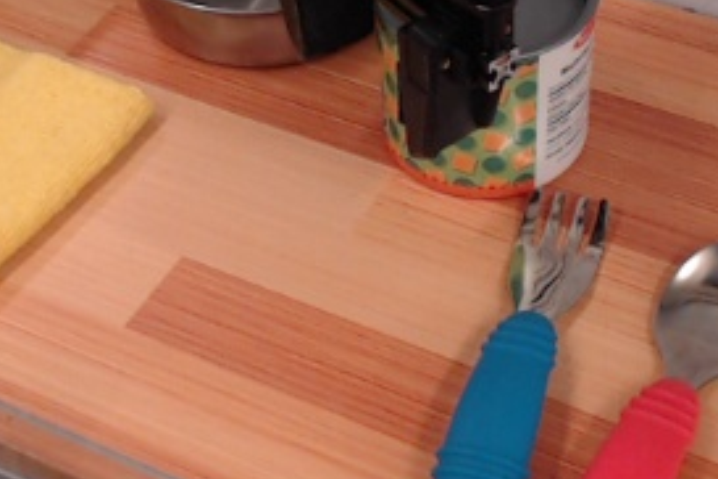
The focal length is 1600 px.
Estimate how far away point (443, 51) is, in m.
0.399
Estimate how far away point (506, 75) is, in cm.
40.5
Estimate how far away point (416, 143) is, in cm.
43.5
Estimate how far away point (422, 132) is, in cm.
42.7
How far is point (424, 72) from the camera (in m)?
0.406
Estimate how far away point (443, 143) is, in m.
0.427
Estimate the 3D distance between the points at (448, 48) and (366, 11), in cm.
8.2
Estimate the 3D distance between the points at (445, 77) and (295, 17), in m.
0.073
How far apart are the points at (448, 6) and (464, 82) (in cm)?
2.2
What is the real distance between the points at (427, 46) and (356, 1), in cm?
7.7
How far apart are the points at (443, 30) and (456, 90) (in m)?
0.019
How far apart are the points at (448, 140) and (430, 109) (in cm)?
2.4
